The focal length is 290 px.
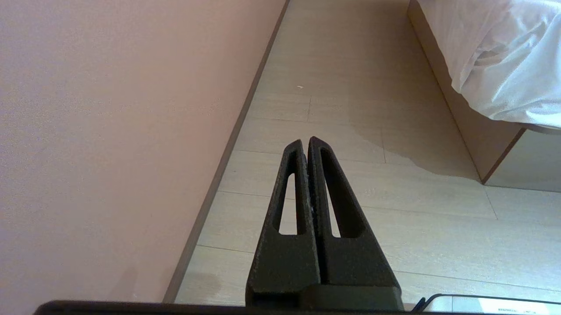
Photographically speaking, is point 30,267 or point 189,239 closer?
point 30,267

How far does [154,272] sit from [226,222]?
0.276 m

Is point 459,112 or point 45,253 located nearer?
point 45,253

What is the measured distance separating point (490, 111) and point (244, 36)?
86.0cm

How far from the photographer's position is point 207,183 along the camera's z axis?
0.870 m

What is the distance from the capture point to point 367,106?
1233mm

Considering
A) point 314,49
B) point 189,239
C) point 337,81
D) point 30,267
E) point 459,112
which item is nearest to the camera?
point 30,267

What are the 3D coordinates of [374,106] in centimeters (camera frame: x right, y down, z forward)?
(40.3, -24.2, 123.7)

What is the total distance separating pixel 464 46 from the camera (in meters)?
0.741

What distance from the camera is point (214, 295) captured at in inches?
28.23

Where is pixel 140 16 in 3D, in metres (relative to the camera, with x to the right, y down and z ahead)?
(-0.242, -0.251, 0.489)

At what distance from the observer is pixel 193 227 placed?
0.791 m

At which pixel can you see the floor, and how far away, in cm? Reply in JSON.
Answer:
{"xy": [350, 87], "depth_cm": 133.7}

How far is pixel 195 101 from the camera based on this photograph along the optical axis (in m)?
0.738

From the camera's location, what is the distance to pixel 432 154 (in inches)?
40.56

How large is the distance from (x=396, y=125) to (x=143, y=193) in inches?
37.80

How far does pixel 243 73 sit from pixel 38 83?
86.8cm

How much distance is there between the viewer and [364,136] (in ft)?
3.614
